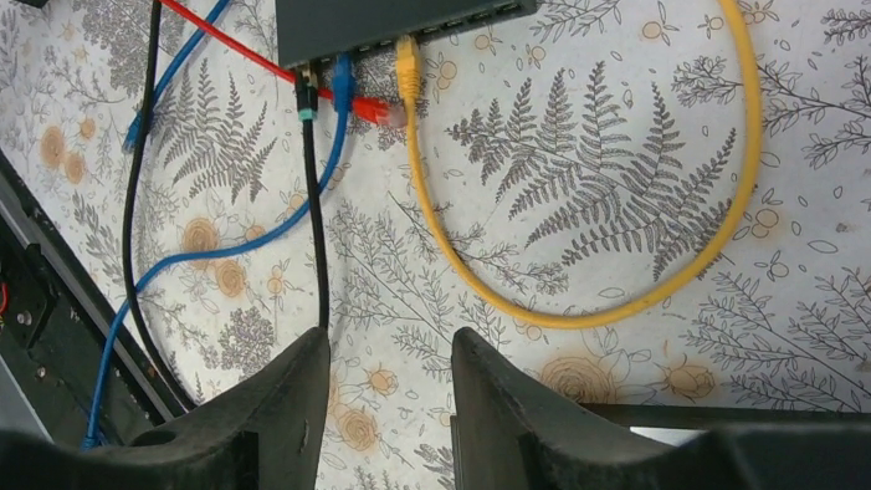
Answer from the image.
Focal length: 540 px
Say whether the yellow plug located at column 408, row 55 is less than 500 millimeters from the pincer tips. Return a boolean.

true

